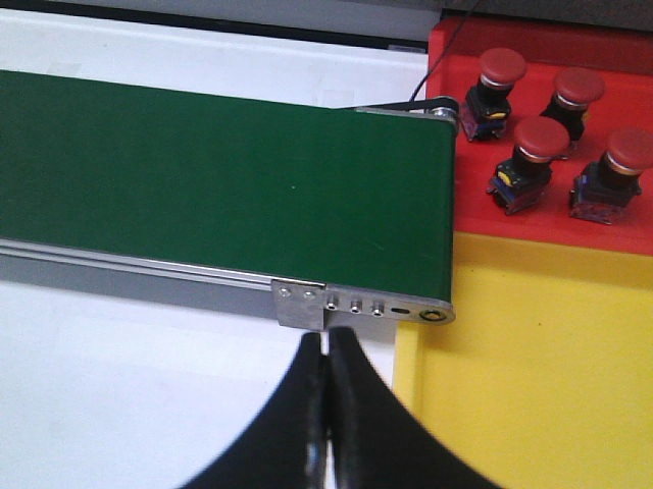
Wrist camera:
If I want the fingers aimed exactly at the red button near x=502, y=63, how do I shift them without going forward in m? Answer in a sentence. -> In the wrist camera view, aligning the jaws with the red button near x=502, y=63 takes a move of 0.136 meters right and 0.056 meters up.
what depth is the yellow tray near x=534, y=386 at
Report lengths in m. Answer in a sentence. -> By my estimate, the yellow tray near x=534, y=386 is 0.339 meters from the camera.
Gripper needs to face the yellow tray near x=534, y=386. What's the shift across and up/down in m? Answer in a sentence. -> Lining up the fingers on the yellow tray near x=534, y=386 means moving them 0.137 meters right and 0.144 meters down.
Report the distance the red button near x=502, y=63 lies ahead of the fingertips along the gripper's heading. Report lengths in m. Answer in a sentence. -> Counting only the direction the gripper points, the red button near x=502, y=63 is ahead of the jaw tips by 0.324 meters.
